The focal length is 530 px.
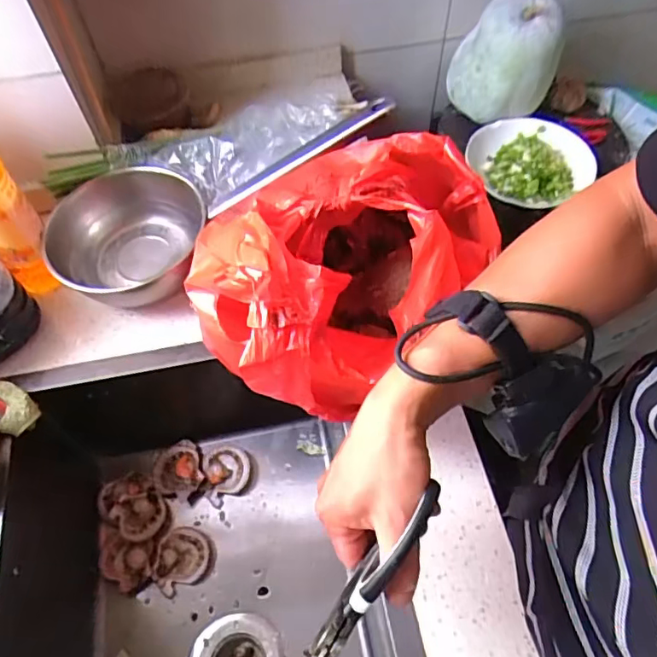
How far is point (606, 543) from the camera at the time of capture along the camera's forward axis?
343mm

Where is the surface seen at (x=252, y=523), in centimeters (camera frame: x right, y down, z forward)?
(-10.3, 26.5, 72.4)

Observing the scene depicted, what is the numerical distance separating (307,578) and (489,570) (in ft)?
0.944

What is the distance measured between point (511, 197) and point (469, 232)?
29.7 cm

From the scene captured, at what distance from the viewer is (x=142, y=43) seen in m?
0.763

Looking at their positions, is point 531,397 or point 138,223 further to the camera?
point 138,223

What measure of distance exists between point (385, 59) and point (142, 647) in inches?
37.70

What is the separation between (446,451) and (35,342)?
49.1cm

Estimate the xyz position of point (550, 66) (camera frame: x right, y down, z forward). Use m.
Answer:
(0.328, -0.387, 0.787)

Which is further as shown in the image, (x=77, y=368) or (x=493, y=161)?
(x=493, y=161)

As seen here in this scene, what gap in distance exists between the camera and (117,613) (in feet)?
2.155

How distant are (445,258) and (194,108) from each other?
0.556m

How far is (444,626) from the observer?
1.530ft

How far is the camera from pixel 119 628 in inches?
25.59

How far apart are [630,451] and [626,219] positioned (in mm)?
147

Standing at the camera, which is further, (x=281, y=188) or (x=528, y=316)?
(x=281, y=188)

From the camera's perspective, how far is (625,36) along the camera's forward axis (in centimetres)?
89.0

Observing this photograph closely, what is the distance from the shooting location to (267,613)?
0.668m

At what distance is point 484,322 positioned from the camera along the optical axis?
13.37 inches

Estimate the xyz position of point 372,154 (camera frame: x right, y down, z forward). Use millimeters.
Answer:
(43, -170, 520)

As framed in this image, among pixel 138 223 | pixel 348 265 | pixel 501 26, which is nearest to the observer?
pixel 348 265

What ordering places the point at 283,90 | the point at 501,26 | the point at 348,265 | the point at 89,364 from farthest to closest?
1. the point at 283,90
2. the point at 501,26
3. the point at 89,364
4. the point at 348,265

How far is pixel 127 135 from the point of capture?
28.89 inches
